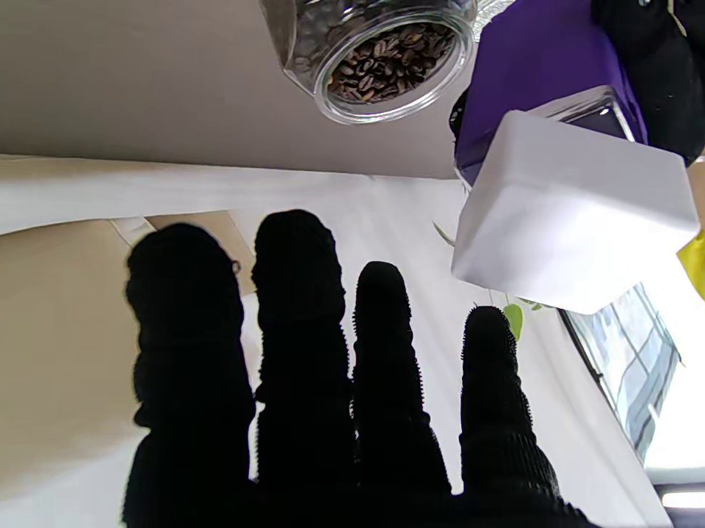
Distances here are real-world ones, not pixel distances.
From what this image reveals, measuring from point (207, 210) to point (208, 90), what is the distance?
0.447 feet

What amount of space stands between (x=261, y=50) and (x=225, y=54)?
0.03 metres

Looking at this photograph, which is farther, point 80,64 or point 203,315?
point 80,64

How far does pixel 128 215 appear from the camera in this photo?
0.40m

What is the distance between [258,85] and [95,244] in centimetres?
21.0

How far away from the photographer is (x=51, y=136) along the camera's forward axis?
0.36 metres

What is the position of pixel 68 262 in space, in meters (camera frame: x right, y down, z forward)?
(-0.243, -0.001, 0.353)

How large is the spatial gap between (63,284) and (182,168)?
0.585ft

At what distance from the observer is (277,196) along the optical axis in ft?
1.77

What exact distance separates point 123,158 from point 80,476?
0.955 ft

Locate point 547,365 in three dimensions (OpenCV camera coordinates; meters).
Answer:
(0.382, 0.199, 0.771)

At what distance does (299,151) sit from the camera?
53.4 cm

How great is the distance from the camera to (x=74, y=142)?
37.2 centimetres

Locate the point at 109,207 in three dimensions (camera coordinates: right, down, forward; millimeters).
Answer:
(-230, -53, 389)

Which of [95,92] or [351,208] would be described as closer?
[95,92]

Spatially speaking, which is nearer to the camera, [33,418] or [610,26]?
[610,26]

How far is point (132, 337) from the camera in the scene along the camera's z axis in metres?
0.36

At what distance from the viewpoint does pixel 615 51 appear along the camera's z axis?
135mm

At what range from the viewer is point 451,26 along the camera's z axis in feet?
0.65

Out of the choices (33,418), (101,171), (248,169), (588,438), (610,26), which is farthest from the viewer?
(588,438)

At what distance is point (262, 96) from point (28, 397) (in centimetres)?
31.8

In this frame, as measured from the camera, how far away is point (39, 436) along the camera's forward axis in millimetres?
292

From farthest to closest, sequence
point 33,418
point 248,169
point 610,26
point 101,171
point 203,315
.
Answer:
point 248,169 > point 101,171 > point 33,418 > point 610,26 > point 203,315
